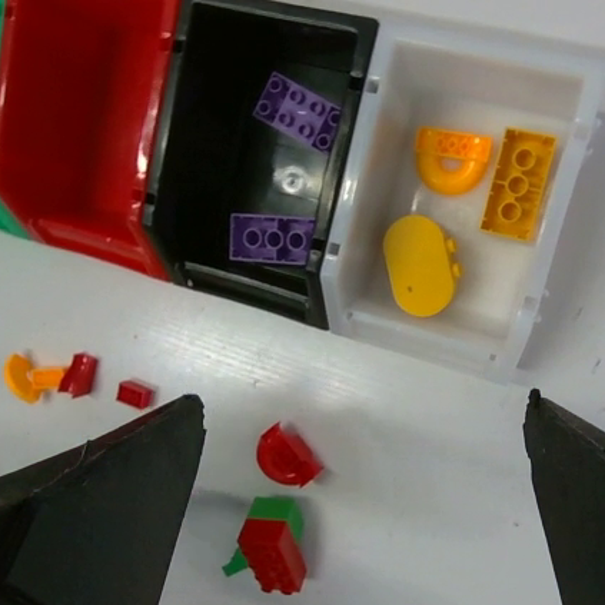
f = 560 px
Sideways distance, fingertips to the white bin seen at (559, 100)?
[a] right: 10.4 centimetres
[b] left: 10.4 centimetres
a
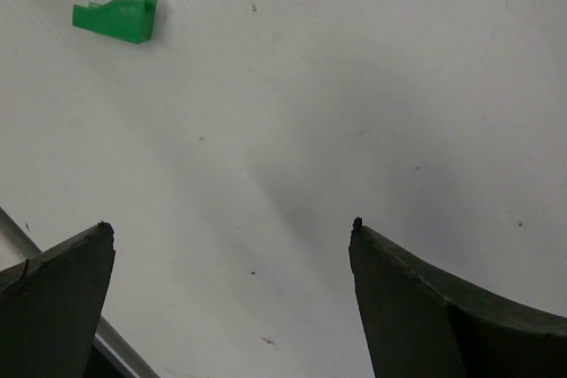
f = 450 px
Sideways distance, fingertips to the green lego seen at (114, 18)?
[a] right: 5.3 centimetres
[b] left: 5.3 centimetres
b
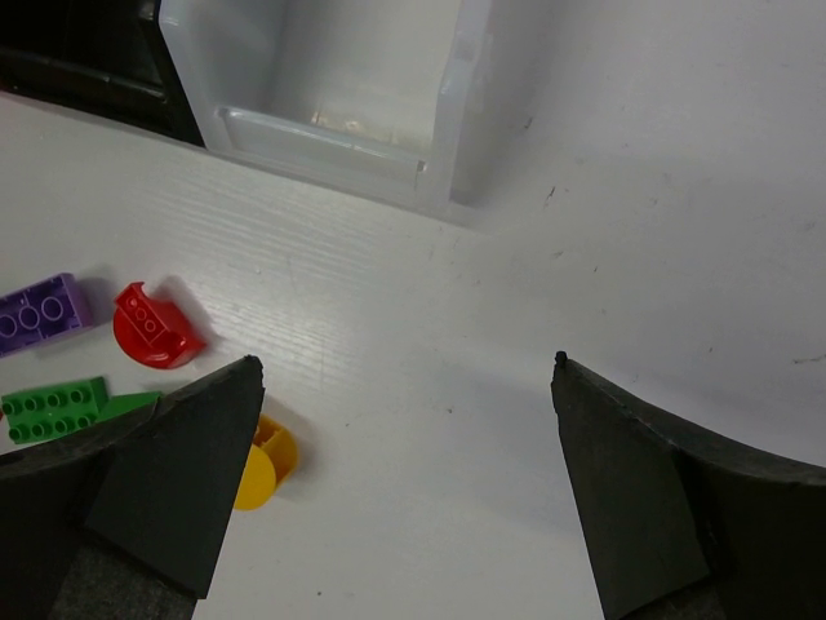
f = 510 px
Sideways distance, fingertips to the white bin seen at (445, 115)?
Right: 1.3 centimetres.
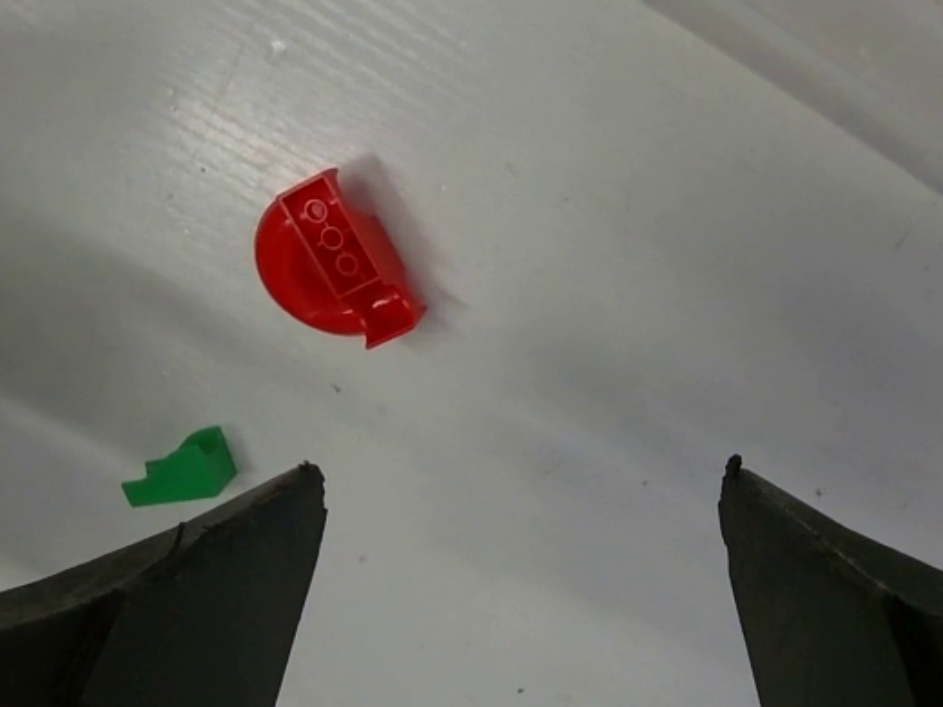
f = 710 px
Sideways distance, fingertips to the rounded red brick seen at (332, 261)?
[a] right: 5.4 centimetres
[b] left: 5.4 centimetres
b
